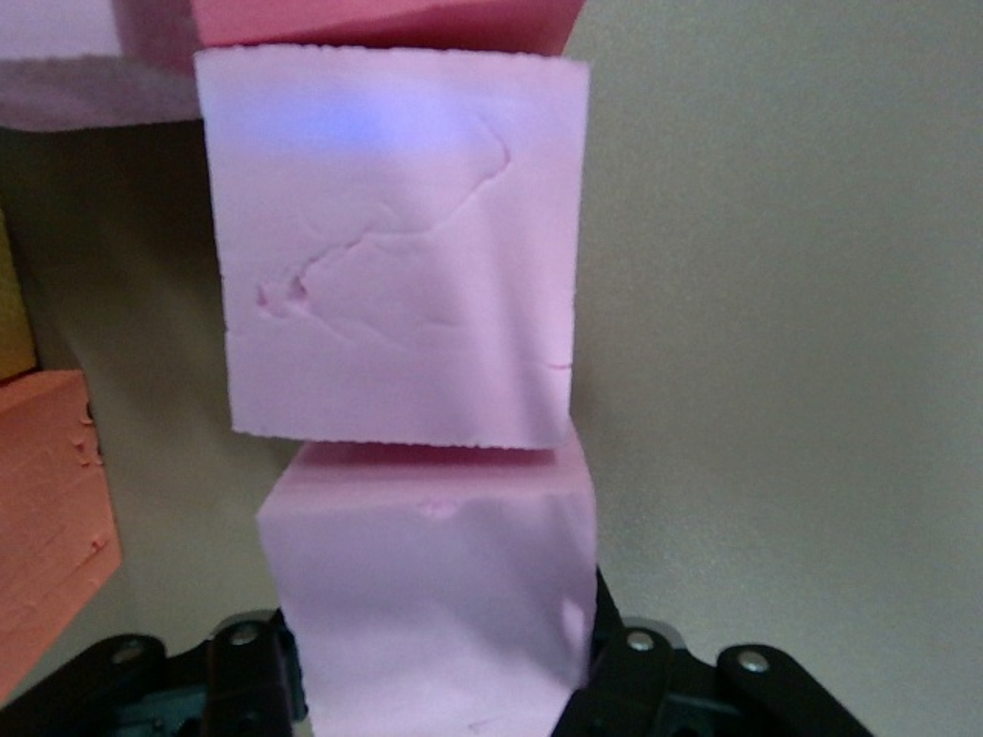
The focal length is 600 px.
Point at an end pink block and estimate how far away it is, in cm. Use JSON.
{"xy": [533, 26], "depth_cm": 9.5}
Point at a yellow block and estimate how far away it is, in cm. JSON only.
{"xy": [16, 330], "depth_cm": 15.3}
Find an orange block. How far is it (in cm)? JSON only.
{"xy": [59, 544], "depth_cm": 15.0}
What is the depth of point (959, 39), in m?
0.136
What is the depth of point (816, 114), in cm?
14.1
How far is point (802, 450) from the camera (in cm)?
16.5
